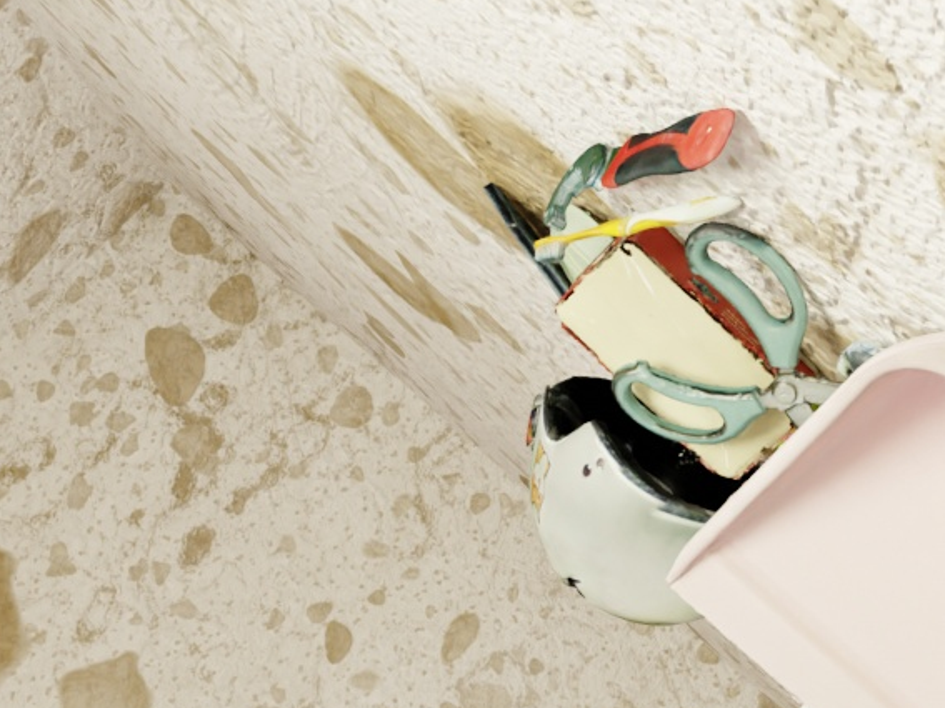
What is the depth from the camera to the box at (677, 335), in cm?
100.0
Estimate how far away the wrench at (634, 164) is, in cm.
88.7
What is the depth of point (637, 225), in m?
0.930
